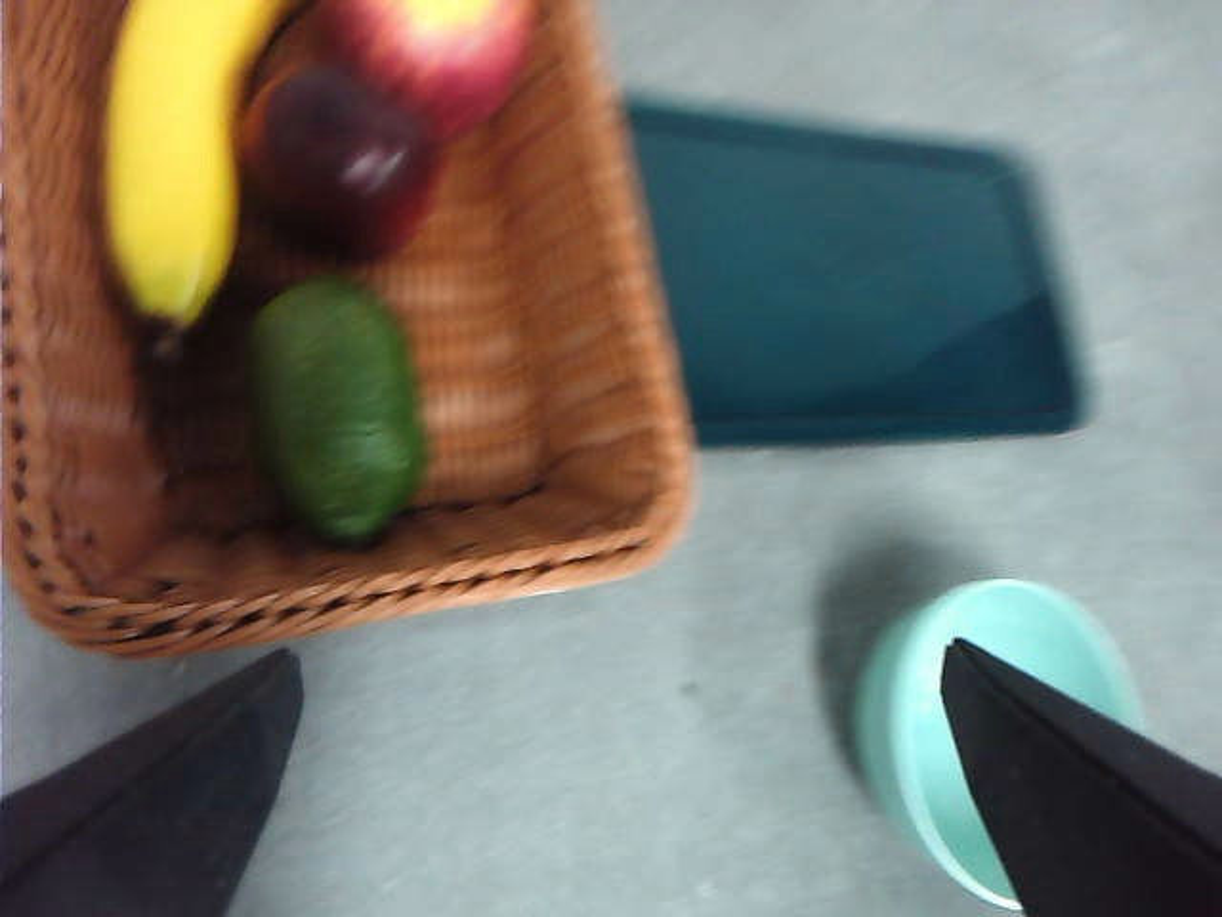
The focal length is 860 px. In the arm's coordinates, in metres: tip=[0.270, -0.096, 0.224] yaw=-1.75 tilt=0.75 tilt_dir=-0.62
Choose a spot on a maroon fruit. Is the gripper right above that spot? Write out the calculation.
Maroon fruit: at (346, 155)
Spot straight below the gripper: (416, 708)
Gap right in the image ≈ -0.042 m
Gap up in the image ≈ 0.161 m
Image right, in the arm's axes = (cos(yaw), sin(yaw)) = (cos(-1.75), sin(-1.75)) = (-0.178, -0.984)
Image up, in the arm's axes = (-sin(yaw), cos(yaw)) = (0.984, -0.178)
Move = gap right · image right + gap up · image up = -0.042 · (-0.178, -0.984) + 0.161 · (0.984, -0.178) = (0.166, 0.013) m
New position = tip + move = (0.270, -0.096) + (0.166, 0.013) = (0.436, -0.083) m
Length of the move = √(0.166² + 0.013²) = 0.167 m
Lined up (within 0.02 m)? 0.167 ≥ 0.02, so no
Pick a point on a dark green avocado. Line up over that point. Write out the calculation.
Dark green avocado: at (342, 405)
Spot straight below the gripper: (416, 708)
Gap right in the image ≈ -0.036 m
Gap up in the image ≈ 0.087 m
Image right, in the arm's axes = (cos(yaw), sin(yaw)) = (cos(-1.75), sin(-1.75)) = (-0.178, -0.984)
Image up, in the arm's axes = (-sin(yaw), cos(yaw)) = (0.984, -0.178)
Move = gap right · image right + gap up · image up = -0.036 · (-0.178, -0.984) + 0.087 · (0.984, -0.178) = (0.092, 0.020) m
New position = tip + move = (0.270, -0.096) + (0.092, 0.020) = (0.362, -0.076) m
Length of the move = √(0.092² + 0.020²) = 0.094 m
Lined up to begin with (within 0.02 m)? 0.094 ≥ 0.02, so no
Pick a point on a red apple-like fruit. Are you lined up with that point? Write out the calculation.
Red apple-like fruit: at (428, 41)
Spot straight below the gripper: (416, 708)
Gap right in the image ≈ -0.021 m
Gap up in the image ≈ 0.208 m
Image right, in the arm's axes = (cos(yaw), sin(yaw)) = (cos(-1.75), sin(-1.75)) = (-0.178, -0.984)
Image up, in the arm's axes = (-sin(yaw), cos(yaw)) = (0.984, -0.178)
Move = gap right · image right + gap up · image up = -0.021 · (-0.178, -0.984) + 0.208 · (0.984, -0.178) = (0.208, -0.016) m
New position = tip + move = (0.270, -0.096) + (0.208, -0.016) = (0.478, -0.112) m
Length of the move = √(0.208² + (-0.016)²) = 0.209 m
Lined up (within 0.02 m)? 0.209 ≥ 0.02, so no
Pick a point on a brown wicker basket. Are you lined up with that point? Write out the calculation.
Brown wicker basket: at (646, 428)
Spot straight below the gripper: (416, 708)
Gap right in the image ≈ 0.062 m
Gap up in the image ≈ 0.089 m
Image right, in the arm's axes = (cos(yaw), sin(yaw)) = (cos(-1.75), sin(-1.75)) = (-0.178, -0.984)
Image up, in the arm's axes = (-sin(yaw), cos(yaw)) = (0.984, -0.178)
Move = gap right · image right + gap up · image up = 0.062 · (-0.178, -0.984) + 0.089 · (0.984, -0.178) = (0.077, -0.077) m
New position = tip + move = (0.270, -0.096) + (0.077, -0.077) = (0.347, -0.173) m
Length of the move = √(0.077² + (-0.077)²) = 0.109 m
Lined up (within 0.02 m)? 0.109 ≥ 0.02, so no
